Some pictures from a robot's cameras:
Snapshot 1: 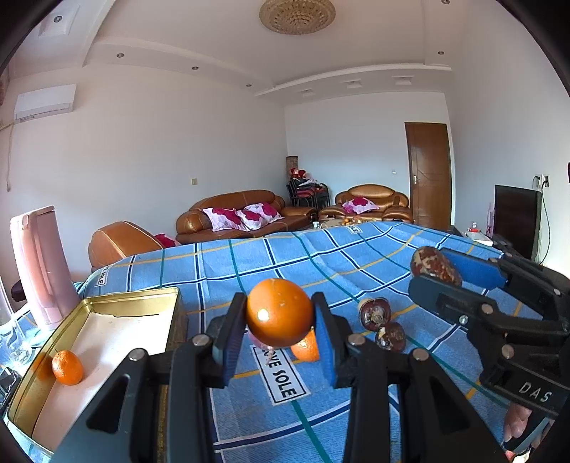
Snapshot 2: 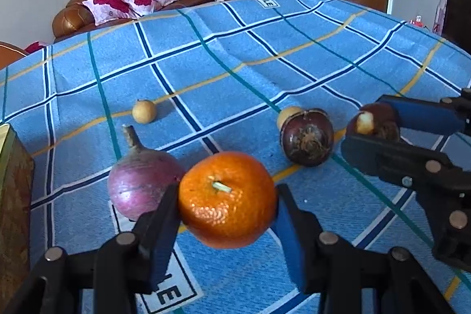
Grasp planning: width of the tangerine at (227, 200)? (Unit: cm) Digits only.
4

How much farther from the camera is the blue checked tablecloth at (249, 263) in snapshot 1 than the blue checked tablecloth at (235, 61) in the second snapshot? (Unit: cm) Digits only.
12

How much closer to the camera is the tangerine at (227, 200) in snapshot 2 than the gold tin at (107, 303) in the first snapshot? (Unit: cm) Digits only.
18

